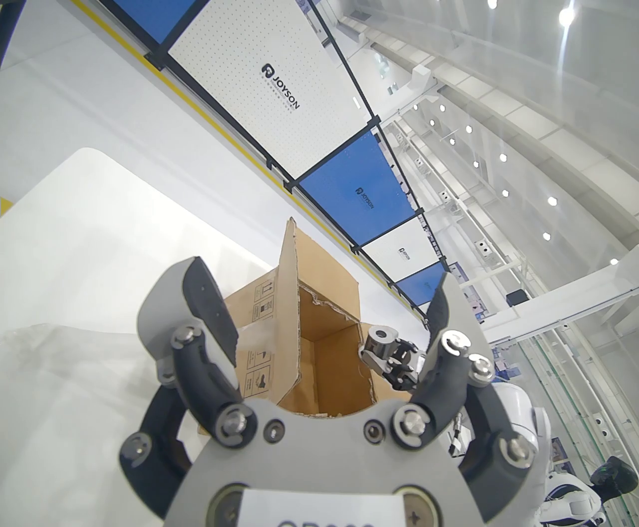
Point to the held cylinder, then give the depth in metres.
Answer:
(387, 349), 0.399 metres

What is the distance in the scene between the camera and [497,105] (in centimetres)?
525.1

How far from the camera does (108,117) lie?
1.15m

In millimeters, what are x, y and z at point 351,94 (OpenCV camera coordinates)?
(228, -1465, 2010)

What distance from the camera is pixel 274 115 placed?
2.08m

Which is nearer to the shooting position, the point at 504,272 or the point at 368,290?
the point at 368,290

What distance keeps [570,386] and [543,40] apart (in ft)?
23.16

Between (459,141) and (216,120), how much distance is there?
7102mm

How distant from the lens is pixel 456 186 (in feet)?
22.33

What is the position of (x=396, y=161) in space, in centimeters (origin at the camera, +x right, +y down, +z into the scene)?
(76.1, -108.3, 251.4)

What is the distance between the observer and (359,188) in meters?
2.75

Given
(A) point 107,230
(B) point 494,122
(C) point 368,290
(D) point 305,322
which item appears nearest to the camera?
(A) point 107,230

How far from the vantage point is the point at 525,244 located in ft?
18.81

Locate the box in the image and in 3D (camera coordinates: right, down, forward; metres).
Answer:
(328, 339), at (0.009, 0.205, 0.641)

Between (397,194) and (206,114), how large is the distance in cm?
211.8

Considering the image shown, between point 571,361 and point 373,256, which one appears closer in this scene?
point 373,256

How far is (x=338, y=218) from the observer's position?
304.2 centimetres

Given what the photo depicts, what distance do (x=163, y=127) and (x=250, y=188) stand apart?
71.4 cm

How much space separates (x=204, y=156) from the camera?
5.548 feet
